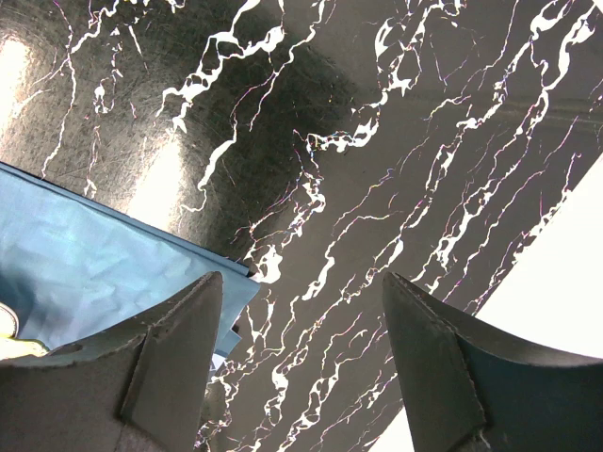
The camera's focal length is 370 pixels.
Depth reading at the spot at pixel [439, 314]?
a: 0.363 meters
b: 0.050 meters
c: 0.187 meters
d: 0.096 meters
d
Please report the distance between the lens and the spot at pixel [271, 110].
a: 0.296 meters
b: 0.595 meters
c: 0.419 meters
a
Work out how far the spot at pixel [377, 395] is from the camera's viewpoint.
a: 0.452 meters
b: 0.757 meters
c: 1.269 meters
a
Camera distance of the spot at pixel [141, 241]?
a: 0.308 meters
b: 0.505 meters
a
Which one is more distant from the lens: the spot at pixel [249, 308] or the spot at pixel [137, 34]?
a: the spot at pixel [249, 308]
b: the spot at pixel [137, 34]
a
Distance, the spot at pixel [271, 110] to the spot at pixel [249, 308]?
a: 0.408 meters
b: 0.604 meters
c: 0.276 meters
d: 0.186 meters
d
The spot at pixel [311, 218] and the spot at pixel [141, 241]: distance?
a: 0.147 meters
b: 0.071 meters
a
